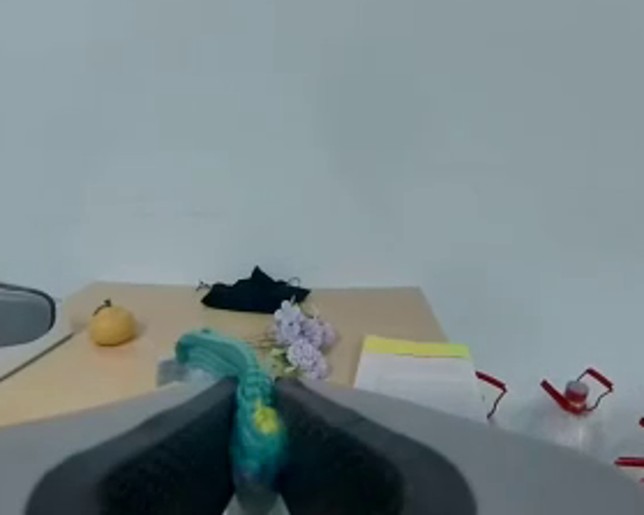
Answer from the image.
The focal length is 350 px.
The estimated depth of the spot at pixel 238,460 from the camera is 4.0 inches.
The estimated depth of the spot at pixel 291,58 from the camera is 31.4 inches.
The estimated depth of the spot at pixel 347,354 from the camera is 25.6 inches.
